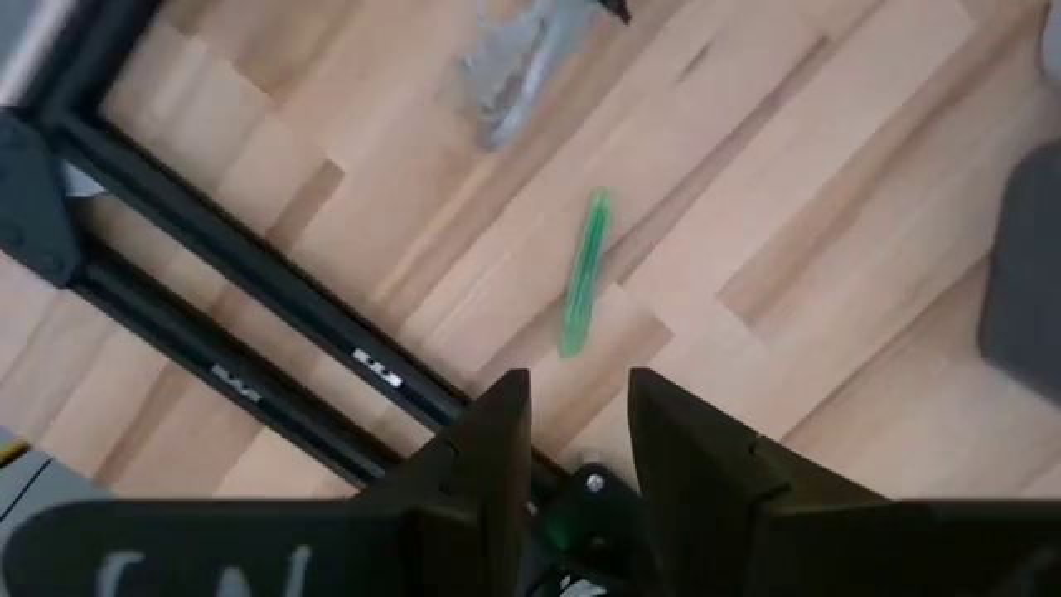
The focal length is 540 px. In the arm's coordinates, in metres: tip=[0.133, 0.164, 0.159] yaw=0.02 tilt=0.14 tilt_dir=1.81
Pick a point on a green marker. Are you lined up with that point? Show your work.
Green marker: at (582, 276)
Going straight down, the gripper lands at: (566, 268)
Offset right in the picture ≈ 0.008 m
Offset up in the picture ≈ -0.003 m
Picture right, in the arm's axes = (cos(yaw), sin(yaw)) = (cos(0.02), sin(0.02)) = (1.000, 0.020)
Picture up, in the arm's axes = (-sin(yaw), cos(yaw)) = (-0.020, 1.000)
Move = offset right × picture right + offset up × picture up = 0.008 × (1.000, 0.020) + (-0.003) × (-0.020, 1.000) = (0.008, -0.003) m
Target = tip + move = (0.133, 0.164) + (0.008, -0.003) = (0.141, 0.161) m
Length of the move = √(0.008² + (-0.003)²) = 0.009 m
Lined up (within 0.02 m)? 0.009 < 0.02, so yes
